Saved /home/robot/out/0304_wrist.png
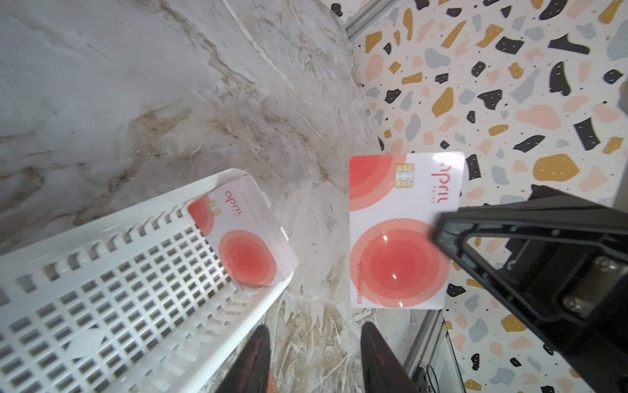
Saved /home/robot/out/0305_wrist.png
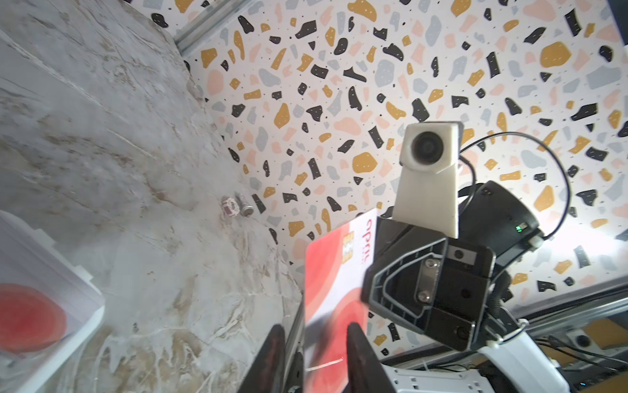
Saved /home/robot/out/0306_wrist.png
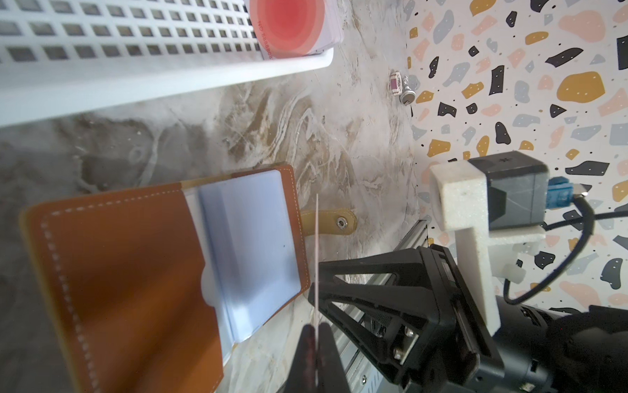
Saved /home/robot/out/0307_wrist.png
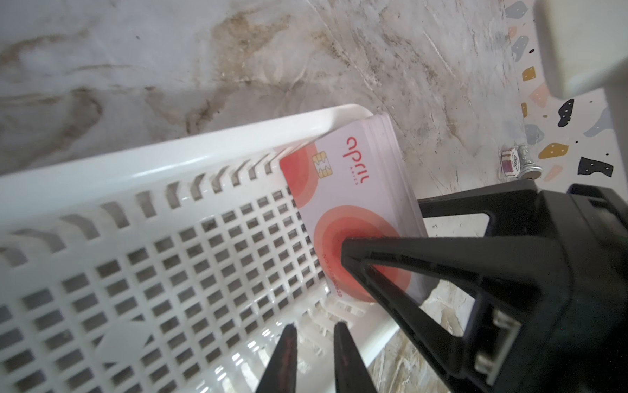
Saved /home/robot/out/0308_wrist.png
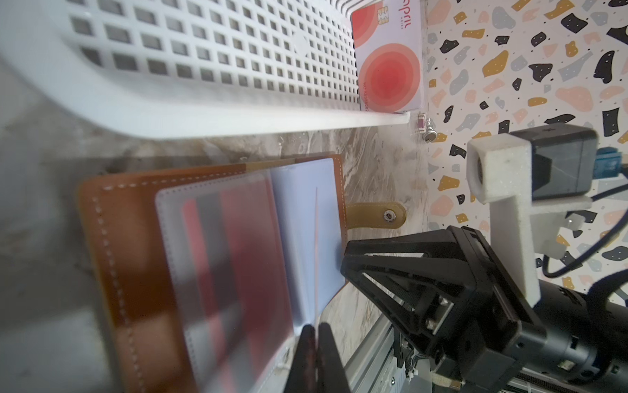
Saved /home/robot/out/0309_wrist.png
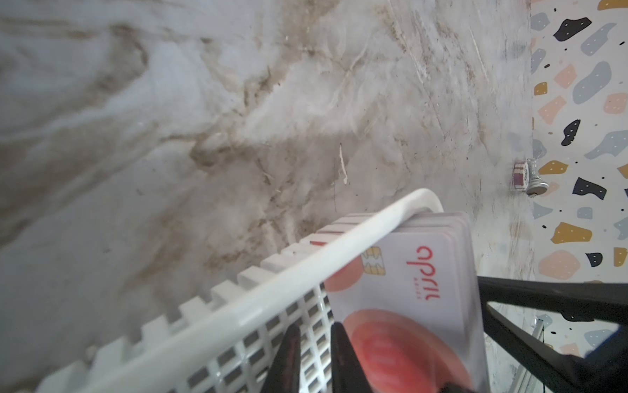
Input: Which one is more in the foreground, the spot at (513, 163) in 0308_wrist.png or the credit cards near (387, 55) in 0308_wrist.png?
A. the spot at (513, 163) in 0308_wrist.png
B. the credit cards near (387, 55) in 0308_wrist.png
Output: A
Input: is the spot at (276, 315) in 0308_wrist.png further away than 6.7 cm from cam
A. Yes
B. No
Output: A
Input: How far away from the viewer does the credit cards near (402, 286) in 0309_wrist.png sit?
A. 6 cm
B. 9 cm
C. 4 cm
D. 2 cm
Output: B
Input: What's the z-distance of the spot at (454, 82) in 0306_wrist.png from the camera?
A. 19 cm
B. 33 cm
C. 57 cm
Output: C
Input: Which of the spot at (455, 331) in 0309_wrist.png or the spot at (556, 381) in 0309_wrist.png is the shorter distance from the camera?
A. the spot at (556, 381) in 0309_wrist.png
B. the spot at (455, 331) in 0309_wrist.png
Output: B
